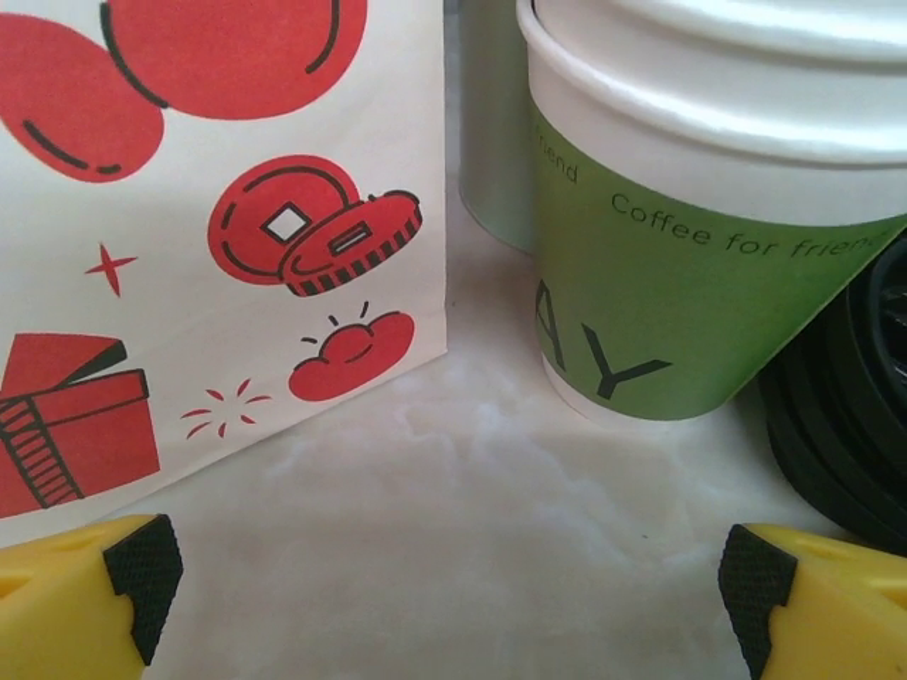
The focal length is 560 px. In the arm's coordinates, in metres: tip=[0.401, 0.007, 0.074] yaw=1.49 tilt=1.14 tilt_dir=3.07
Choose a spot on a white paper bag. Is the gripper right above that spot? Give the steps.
White paper bag: at (213, 213)
Going straight down, the gripper lands at: (448, 630)
Gap right in the picture ≈ -0.048 m
Gap up in the picture ≈ 0.057 m
Picture right, in the arm's axes = (cos(yaw), sin(yaw)) = (cos(1.49), sin(1.49)) = (0.081, 0.997)
Picture up, in the arm's axes = (-sin(yaw), cos(yaw)) = (-0.997, 0.081)
Move = gap right × picture right + gap up × picture up = -0.048 × (0.081, 0.997) + 0.057 × (-0.997, 0.081) = (-0.061, -0.043) m
New position = tip + move = (0.401, 0.007) + (-0.061, -0.043) = (0.340, -0.036) m
Length of the move = √((-0.061)² + (-0.043)²) = 0.075 m
Lined up (within 0.02 m)? 0.075 ≥ 0.02, so no
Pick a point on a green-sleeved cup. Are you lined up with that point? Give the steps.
Green-sleeved cup: at (680, 284)
Going straight down, the gripper lands at: (448, 630)
Gap right in the picture ≈ 0.045 m
Gap up in the picture ≈ 0.047 m
Picture right, in the arm's axes = (cos(yaw), sin(yaw)) = (cos(1.49), sin(1.49)) = (0.081, 0.997)
Picture up, in the arm's axes = (-sin(yaw), cos(yaw)) = (-0.997, 0.081)
Move = gap right × picture right + gap up × picture up = 0.045 × (0.081, 0.997) + 0.047 × (-0.997, 0.081) = (-0.043, 0.049) m
New position = tip + move = (0.401, 0.007) + (-0.043, 0.049) = (0.358, 0.056) m
Length of the move = √((-0.043)² + 0.049²) = 0.065 m
Lined up (within 0.02 m)? 0.065 ≥ 0.02, so no
